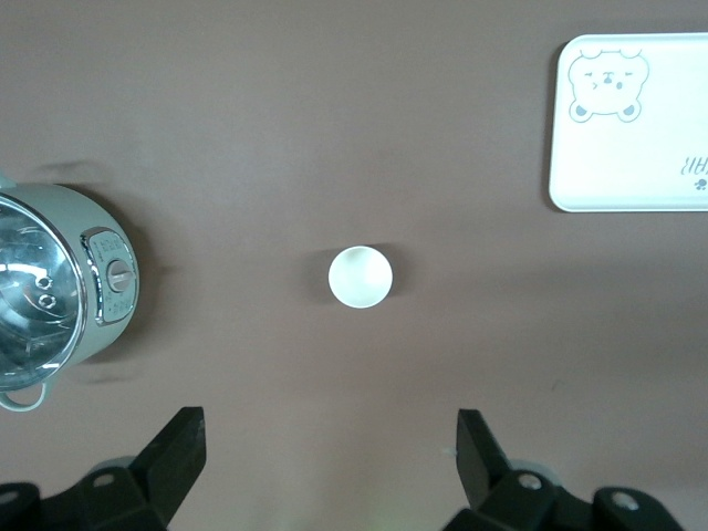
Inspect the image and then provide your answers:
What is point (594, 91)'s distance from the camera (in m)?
0.553

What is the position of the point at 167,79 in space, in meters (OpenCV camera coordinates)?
(-0.252, -0.254, 0.564)

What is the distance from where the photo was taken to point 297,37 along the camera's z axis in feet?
1.810

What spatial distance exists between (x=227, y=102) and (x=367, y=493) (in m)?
0.615

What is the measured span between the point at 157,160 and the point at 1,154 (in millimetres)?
217

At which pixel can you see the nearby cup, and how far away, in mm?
(360,278), 518 mm

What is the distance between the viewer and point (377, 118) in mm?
568

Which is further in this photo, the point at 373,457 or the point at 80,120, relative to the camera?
the point at 373,457

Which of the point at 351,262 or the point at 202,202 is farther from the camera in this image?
the point at 202,202

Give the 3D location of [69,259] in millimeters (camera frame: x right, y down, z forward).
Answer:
(-318, -12, 469)

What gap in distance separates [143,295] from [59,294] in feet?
0.345

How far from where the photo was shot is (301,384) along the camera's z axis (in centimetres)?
64.1

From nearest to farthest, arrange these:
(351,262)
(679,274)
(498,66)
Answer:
(351,262) → (498,66) → (679,274)

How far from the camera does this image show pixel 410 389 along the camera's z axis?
639mm

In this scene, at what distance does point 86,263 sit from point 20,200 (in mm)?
98

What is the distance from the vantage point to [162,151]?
0.582 metres

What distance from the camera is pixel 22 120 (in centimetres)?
57.8

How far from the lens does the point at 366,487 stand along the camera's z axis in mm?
670
